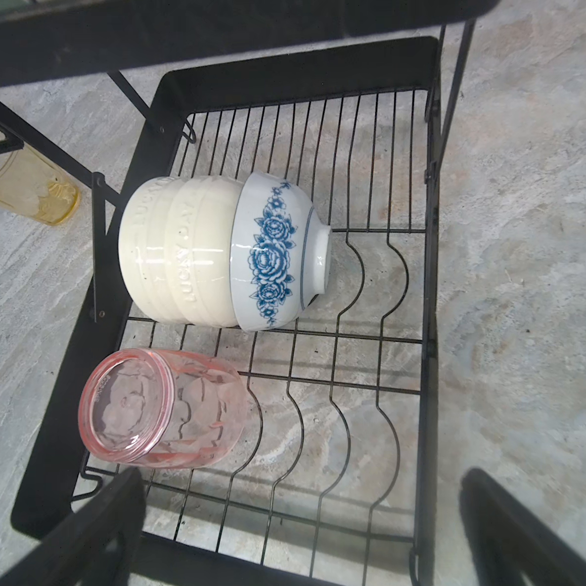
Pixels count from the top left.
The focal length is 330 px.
The gripper lines up with the pink tumbler @ (x=165, y=402) by moving to the left.
Horizontally in the image, the blue-patterned bowl @ (x=280, y=260) is, relative to the pink tumbler @ (x=165, y=402), to the right.
The way the blue-patterned bowl @ (x=280, y=260) must go, vertically in the frame, to land at the pink tumbler @ (x=165, y=402) is down.
